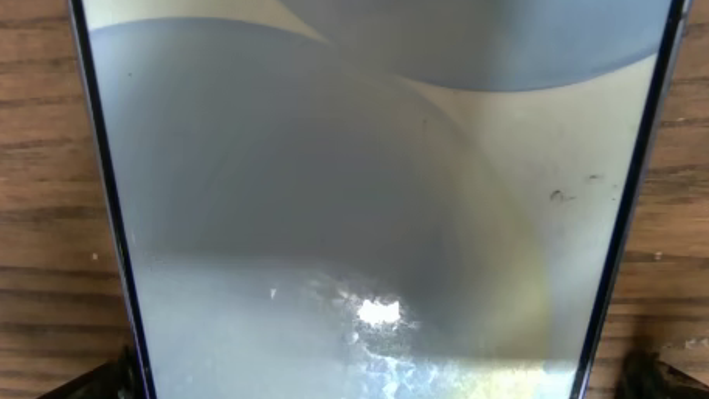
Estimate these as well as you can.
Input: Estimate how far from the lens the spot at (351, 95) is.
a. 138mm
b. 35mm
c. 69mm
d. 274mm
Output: c
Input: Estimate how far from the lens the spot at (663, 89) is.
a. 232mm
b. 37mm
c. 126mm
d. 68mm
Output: d
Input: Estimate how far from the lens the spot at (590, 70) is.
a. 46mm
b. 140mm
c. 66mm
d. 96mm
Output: c
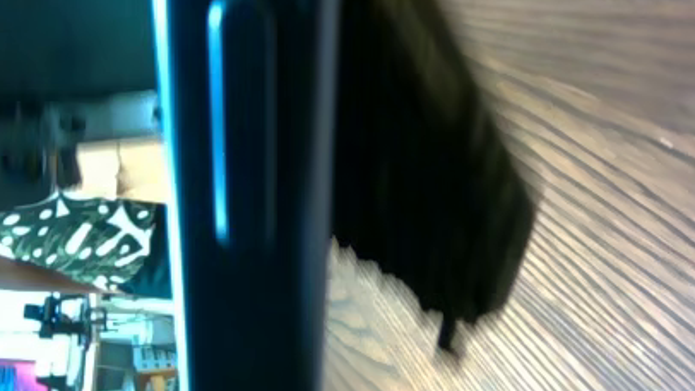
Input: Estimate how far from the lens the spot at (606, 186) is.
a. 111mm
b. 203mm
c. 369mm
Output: b
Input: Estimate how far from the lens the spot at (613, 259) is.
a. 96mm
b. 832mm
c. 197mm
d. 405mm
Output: c
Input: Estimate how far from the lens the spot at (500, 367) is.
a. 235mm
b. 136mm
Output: a
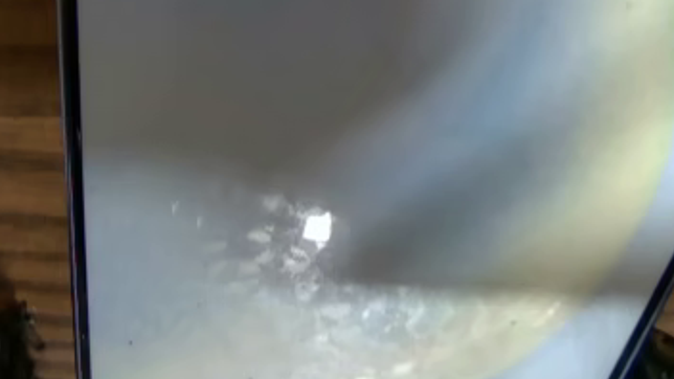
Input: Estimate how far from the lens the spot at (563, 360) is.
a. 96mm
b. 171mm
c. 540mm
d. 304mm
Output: a
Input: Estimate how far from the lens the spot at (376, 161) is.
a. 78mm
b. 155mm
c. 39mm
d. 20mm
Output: a
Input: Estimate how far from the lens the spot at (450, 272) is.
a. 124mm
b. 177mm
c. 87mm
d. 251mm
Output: c
